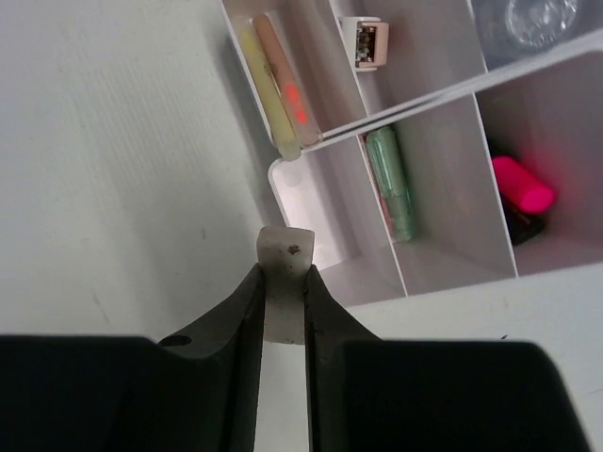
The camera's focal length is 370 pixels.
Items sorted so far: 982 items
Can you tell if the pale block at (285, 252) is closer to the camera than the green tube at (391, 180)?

Yes

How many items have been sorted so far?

982 items

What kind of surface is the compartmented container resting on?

It is resting on a plain, pale, whitish surface.

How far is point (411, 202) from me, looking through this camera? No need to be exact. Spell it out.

Twenty-eight centimetres

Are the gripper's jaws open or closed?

Closed around an object

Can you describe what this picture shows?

A dark gripper holds a pale block with a dark mark on it, near a light-coloured compartmented container that holds small items, including a green cylinder and a bright pink object.

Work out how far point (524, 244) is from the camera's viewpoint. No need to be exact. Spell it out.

Twenty-one centimetres

